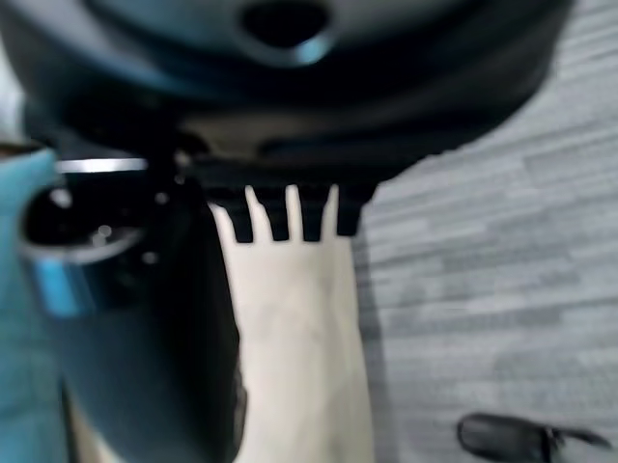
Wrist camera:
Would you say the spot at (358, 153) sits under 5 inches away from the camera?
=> yes
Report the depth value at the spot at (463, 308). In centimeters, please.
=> Close to 62.0 centimeters.
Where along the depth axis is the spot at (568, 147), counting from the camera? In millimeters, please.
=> I'd estimate 652 millimeters.
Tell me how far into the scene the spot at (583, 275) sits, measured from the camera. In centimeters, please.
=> The camera is 56.1 centimeters from the spot at (583, 275).
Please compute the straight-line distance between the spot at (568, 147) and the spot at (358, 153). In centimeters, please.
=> My estimate is 84.2 centimeters.
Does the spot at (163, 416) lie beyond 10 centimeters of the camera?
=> no
